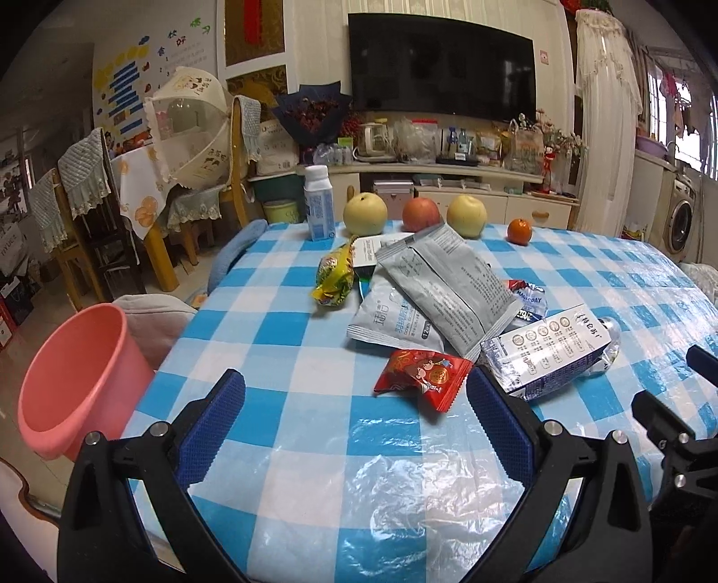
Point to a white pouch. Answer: [388, 321]
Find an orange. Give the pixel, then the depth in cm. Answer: [519, 231], 45 centimeters
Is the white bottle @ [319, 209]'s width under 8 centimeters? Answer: yep
